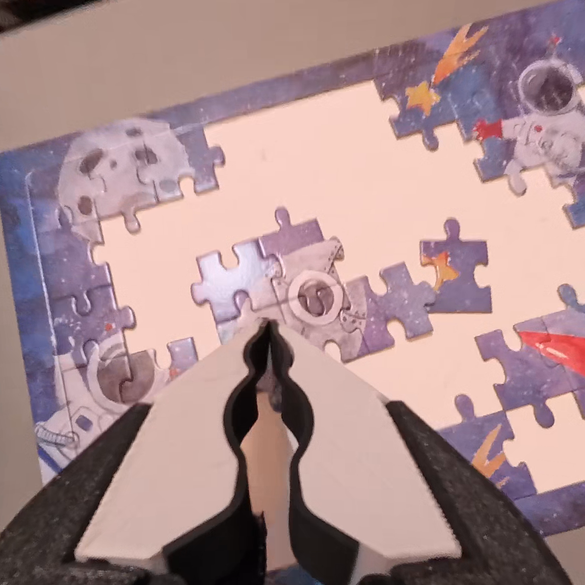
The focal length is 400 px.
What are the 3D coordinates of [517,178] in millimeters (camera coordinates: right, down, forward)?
(95, -45, 188)

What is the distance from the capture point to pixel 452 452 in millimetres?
79

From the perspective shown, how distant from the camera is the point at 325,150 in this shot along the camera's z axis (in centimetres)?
19.4

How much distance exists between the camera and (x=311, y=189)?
0.188 metres

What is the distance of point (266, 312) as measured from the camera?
167 mm

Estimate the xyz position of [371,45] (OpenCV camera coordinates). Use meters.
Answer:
(0.035, -0.109, 0.214)

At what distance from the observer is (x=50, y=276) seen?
0.569ft

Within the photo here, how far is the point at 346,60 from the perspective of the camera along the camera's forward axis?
0.693ft

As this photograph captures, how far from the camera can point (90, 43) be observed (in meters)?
0.216

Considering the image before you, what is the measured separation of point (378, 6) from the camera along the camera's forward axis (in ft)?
0.726

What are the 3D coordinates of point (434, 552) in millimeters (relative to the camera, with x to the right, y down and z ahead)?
(22, 42, 59)

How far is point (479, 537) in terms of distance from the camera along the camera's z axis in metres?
0.062
